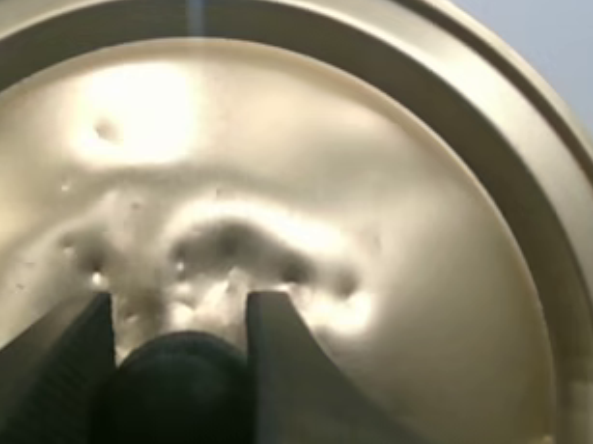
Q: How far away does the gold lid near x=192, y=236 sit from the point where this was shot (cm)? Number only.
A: 14.3
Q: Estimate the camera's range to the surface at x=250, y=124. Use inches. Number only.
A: 5.7
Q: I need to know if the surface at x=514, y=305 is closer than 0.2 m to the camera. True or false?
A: true
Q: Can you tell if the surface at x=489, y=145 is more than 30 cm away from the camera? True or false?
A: false
